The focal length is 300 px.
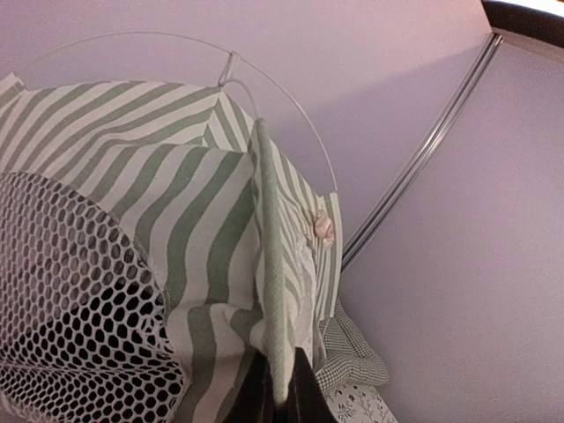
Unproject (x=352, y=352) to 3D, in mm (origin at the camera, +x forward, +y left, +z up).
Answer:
(612, -166, -329)

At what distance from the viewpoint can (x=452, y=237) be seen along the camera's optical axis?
62.6 centimetres

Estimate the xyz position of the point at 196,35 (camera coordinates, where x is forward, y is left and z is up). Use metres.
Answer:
(0.382, 0.123, 0.253)

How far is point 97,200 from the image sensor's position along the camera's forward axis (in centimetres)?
20.4

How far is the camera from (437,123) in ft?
2.311

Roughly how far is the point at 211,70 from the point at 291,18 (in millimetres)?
157

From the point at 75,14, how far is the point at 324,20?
0.395 meters

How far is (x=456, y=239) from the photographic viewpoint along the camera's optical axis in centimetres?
61.8

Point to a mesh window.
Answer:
(79,299)

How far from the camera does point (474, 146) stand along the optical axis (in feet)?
2.083

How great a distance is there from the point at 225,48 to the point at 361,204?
508mm

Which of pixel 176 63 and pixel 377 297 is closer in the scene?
pixel 176 63

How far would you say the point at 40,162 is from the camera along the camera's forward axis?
20.6 centimetres

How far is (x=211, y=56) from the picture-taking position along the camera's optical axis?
1.343 ft

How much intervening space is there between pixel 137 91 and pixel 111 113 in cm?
2.9

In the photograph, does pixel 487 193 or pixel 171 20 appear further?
pixel 487 193

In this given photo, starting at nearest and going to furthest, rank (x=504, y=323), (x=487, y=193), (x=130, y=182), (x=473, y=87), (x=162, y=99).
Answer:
(x=130, y=182), (x=162, y=99), (x=504, y=323), (x=487, y=193), (x=473, y=87)

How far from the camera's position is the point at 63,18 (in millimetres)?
280
